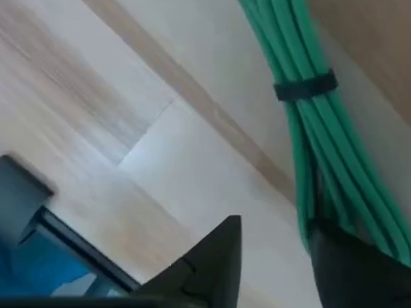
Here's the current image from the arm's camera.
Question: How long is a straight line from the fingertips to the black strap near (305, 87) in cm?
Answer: 4.8

